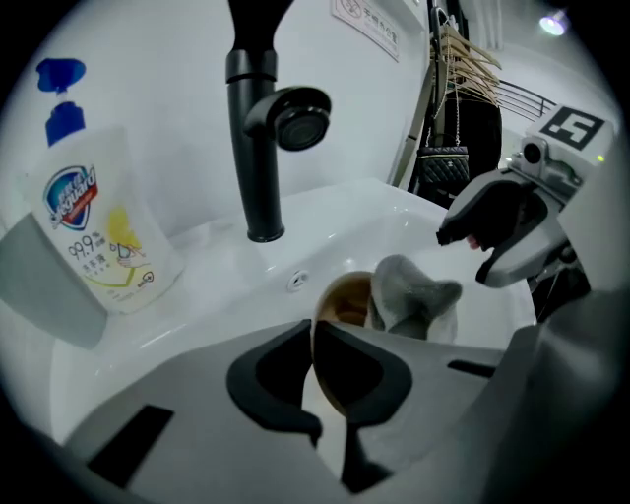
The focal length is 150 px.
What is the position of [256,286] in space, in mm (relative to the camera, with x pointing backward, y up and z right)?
(-129, -34, -52)

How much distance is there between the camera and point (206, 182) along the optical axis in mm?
168

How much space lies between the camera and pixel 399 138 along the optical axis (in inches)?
14.84

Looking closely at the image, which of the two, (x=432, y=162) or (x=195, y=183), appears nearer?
(x=195, y=183)

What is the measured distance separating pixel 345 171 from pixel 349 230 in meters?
0.20

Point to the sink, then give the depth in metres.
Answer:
[394,217], 0.263 metres

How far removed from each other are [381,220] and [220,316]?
265 millimetres

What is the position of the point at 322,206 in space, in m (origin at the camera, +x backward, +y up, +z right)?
(-0.235, 0.070, 0.014)

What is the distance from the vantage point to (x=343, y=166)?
30.9 cm

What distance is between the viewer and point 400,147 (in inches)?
15.68

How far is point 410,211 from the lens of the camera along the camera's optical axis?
267 mm

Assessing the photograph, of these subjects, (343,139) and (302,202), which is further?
(343,139)

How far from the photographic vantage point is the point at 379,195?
0.980 feet

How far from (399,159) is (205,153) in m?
0.55

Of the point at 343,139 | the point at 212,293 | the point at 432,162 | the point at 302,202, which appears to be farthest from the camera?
the point at 432,162

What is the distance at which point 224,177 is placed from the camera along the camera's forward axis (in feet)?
0.60

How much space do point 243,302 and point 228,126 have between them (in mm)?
220

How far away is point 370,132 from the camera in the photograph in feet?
0.99
